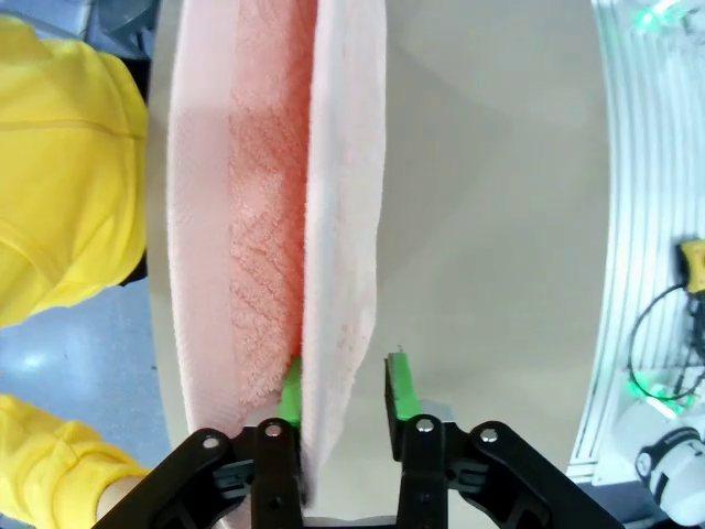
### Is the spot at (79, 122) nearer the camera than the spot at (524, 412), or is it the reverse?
spot at (79, 122)

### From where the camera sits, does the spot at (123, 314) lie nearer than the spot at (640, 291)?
no

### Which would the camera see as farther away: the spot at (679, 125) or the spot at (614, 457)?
spot at (614, 457)

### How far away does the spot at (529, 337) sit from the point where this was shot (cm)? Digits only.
44.7

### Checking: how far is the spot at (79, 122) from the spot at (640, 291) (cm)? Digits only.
84.1

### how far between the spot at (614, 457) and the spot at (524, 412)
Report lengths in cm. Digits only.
33.8

